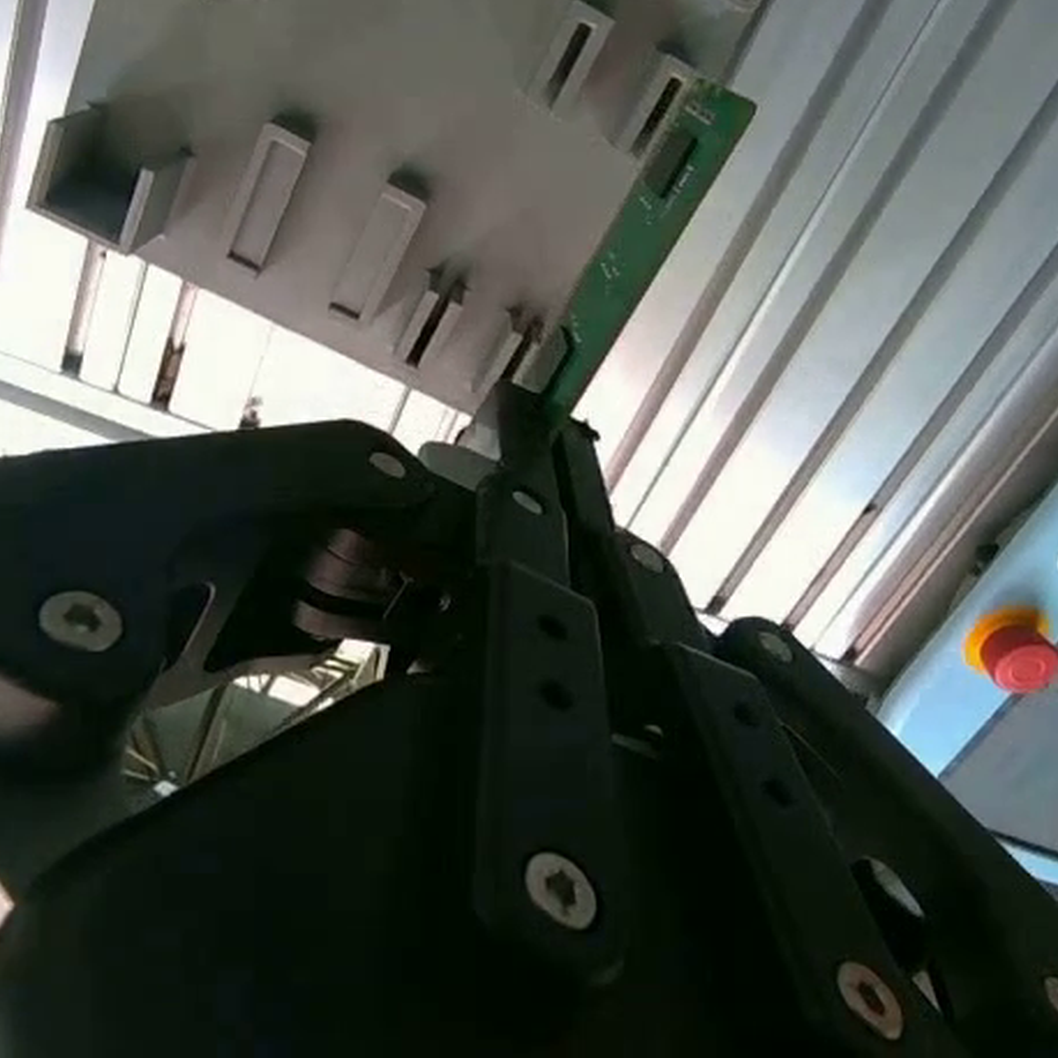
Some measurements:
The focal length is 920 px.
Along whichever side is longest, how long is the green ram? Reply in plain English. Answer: I'd say 5.9 centimetres.
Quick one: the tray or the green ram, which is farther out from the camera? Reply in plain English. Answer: The tray is farther.
